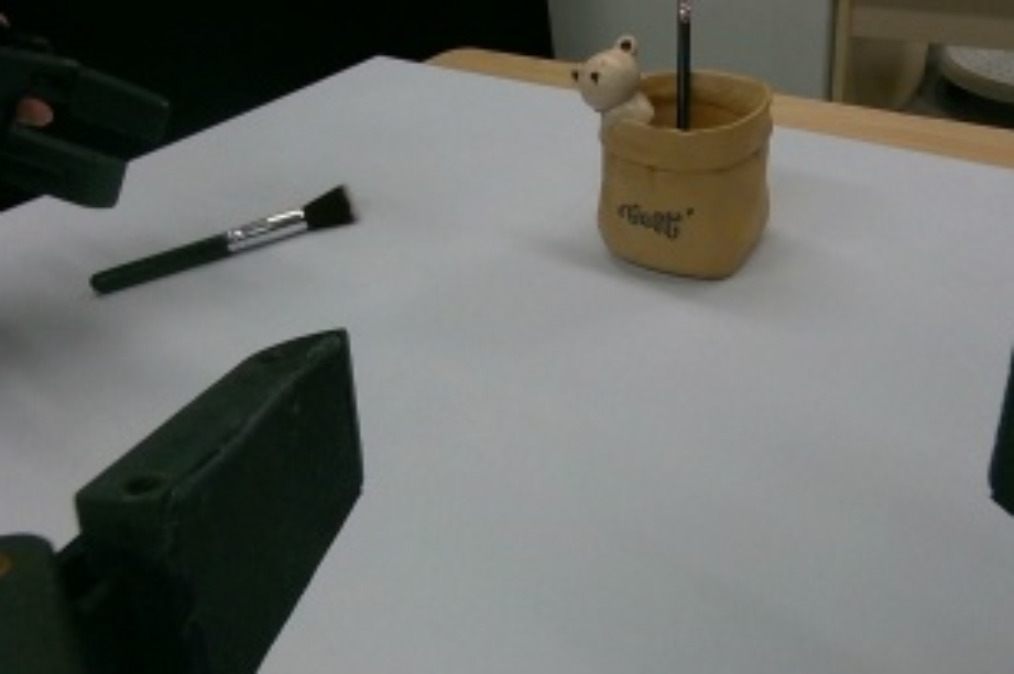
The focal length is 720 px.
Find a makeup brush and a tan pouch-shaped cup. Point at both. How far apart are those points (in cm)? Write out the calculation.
Makeup brush: at (325, 213), depth ≈ 42.6 cm
Tan pouch-shaped cup: at (685, 203), depth ≈ 31.7 cm
Difference in the image plane ≈ 20.2 cm
Depth difference = 42.6 - 31.7 = 10.9 cm
Total distance = sqrt(difference in the image plane^2 + depth difference^2) = sqrt(20.2^2 + 10.9^2) = 23.0 cm
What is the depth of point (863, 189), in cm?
39.5
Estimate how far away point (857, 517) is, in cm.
23.2
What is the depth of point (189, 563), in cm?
6.1
